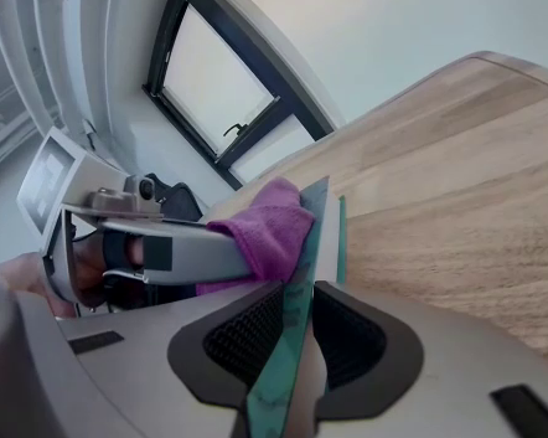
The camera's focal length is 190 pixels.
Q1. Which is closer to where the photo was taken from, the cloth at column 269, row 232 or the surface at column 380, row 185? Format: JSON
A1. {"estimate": "cloth at column 269, row 232"}

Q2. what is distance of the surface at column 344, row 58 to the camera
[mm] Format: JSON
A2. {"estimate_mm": 534}

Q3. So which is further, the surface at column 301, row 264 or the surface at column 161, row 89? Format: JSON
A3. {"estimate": "surface at column 161, row 89"}

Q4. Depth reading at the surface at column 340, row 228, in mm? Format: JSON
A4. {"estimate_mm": 165}

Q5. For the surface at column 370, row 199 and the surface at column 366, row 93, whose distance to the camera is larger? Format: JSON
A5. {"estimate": "surface at column 366, row 93"}

